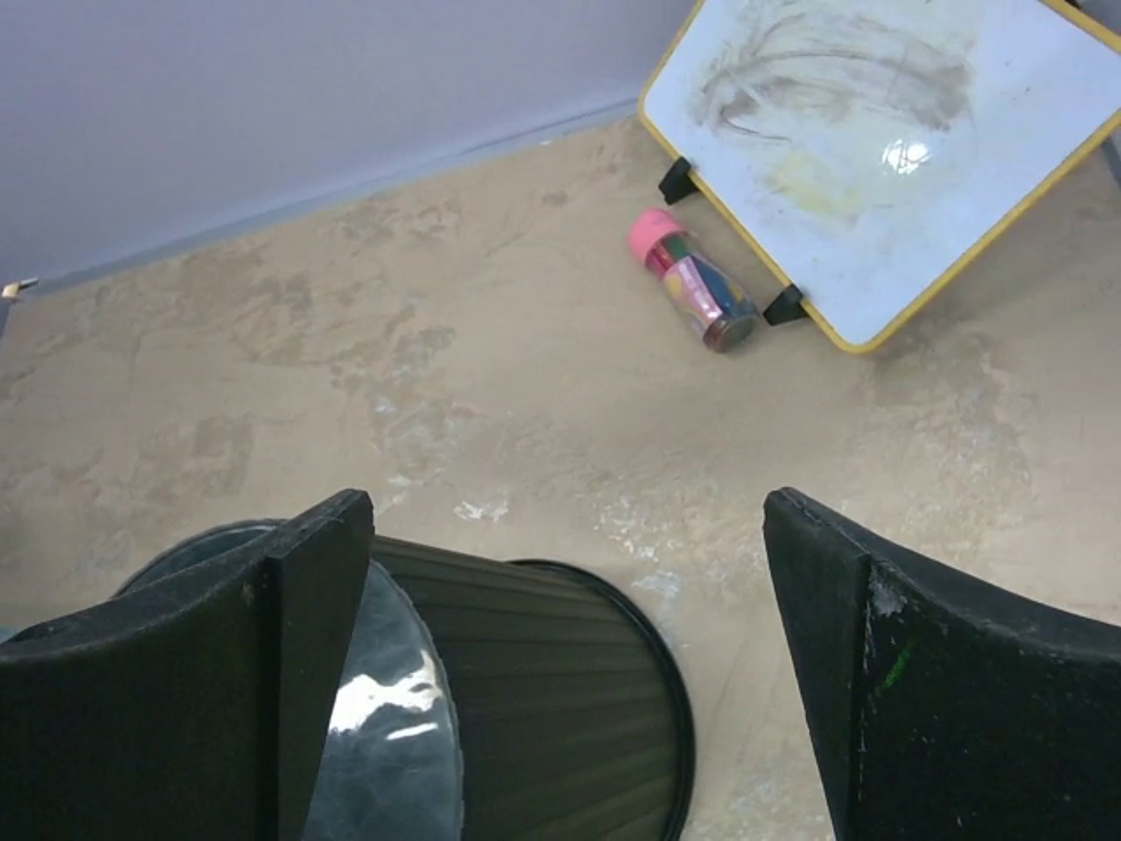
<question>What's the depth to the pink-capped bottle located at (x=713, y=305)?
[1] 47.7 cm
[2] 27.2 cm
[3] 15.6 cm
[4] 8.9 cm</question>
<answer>[1]</answer>
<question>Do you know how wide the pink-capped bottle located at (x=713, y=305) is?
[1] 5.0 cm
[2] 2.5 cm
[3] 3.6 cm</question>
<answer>[3]</answer>
